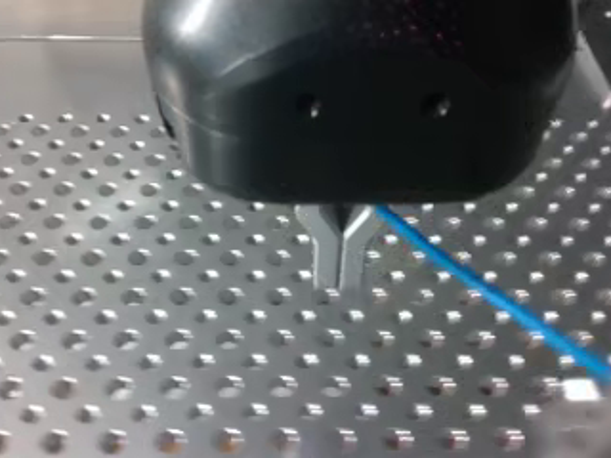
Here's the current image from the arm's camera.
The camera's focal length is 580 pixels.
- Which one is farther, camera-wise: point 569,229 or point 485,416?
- point 569,229
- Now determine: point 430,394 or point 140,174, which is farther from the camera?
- point 140,174
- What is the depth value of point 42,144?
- approx. 29.2 cm
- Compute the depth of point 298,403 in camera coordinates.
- approx. 21.4 cm
